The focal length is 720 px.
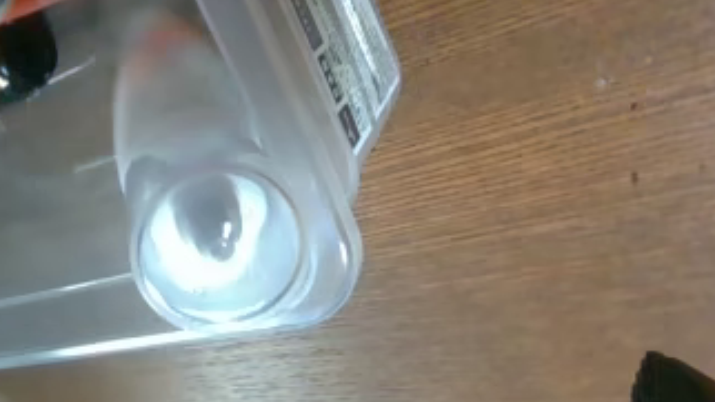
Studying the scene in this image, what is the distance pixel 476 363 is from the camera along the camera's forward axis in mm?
275

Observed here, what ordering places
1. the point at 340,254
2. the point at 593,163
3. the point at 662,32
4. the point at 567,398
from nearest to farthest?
the point at 340,254, the point at 662,32, the point at 593,163, the point at 567,398

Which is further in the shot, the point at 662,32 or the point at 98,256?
the point at 98,256

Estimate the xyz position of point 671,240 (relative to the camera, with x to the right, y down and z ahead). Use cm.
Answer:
(9.0, 1.1, 23.1)

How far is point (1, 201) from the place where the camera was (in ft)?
1.016

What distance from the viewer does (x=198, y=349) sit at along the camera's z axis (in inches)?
12.49

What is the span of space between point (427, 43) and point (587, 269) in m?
0.088

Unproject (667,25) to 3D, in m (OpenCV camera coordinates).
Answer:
(0.079, -0.046, 0.201)

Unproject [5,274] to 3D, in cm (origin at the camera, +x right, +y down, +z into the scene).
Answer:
(-17.2, 3.7, 33.3)

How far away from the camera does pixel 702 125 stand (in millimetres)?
212

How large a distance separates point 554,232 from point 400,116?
0.060 meters

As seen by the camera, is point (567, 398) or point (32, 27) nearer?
point (32, 27)

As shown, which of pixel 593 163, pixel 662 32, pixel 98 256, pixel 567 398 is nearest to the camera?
pixel 662 32

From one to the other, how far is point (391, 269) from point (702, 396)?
177 mm

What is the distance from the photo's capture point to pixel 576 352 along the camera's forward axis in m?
0.261

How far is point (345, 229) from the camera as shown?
140 millimetres

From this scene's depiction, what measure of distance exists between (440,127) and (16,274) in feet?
0.729

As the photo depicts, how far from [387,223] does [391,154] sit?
2.7cm

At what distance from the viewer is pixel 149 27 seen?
0.242m

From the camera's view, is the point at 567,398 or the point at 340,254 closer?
the point at 340,254

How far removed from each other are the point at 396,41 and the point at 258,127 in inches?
3.91

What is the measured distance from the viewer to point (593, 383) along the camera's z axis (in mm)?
265

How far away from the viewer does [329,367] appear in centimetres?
29.8
